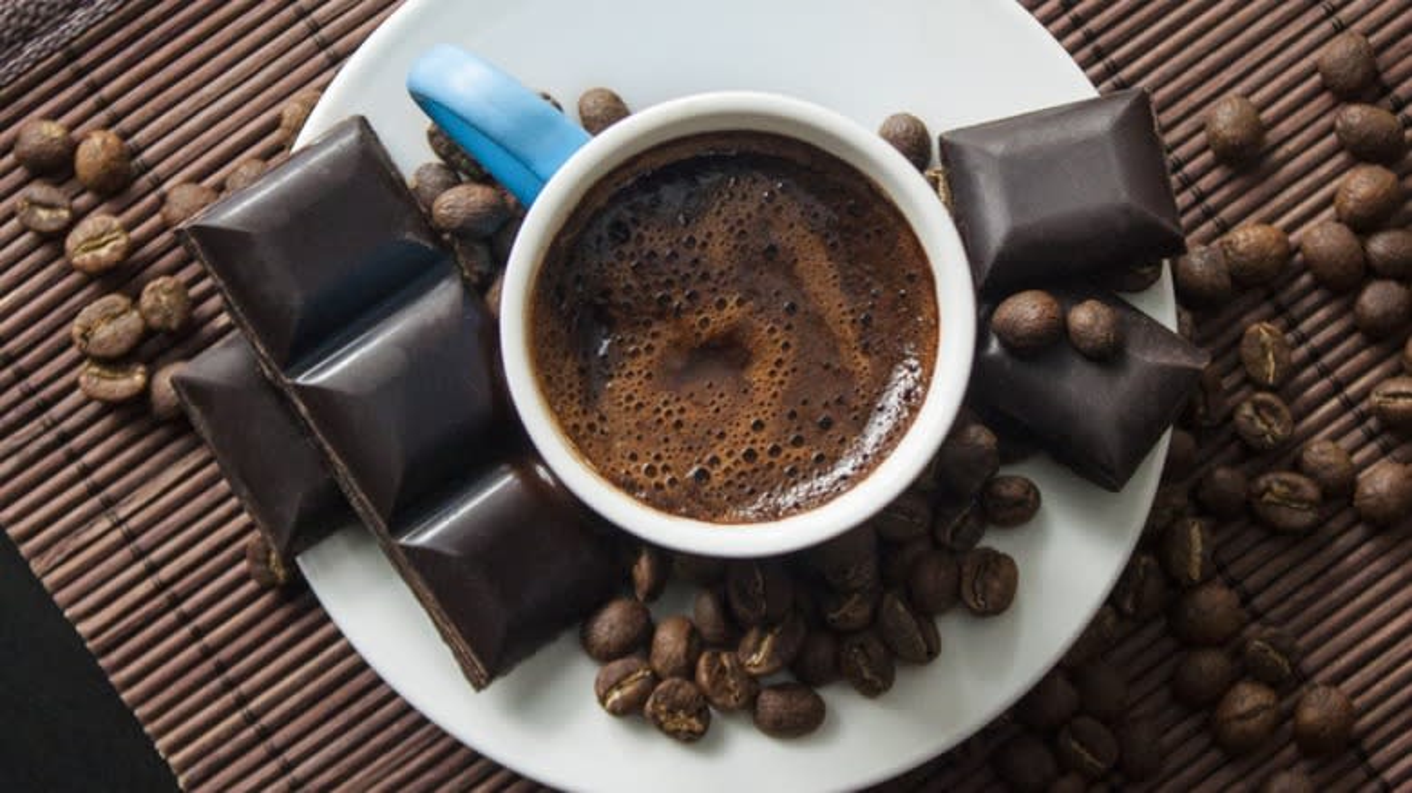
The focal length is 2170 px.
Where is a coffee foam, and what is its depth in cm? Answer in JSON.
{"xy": [734, 326], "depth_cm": 32.6}
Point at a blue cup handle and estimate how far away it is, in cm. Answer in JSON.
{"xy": [495, 118], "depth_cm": 31.0}
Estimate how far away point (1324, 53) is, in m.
0.40
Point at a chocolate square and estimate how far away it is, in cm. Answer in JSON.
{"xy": [1061, 192], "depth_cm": 33.5}
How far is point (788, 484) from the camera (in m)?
0.33
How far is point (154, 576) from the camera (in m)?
0.40
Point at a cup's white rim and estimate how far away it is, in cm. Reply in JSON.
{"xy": [830, 142], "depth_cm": 31.8}
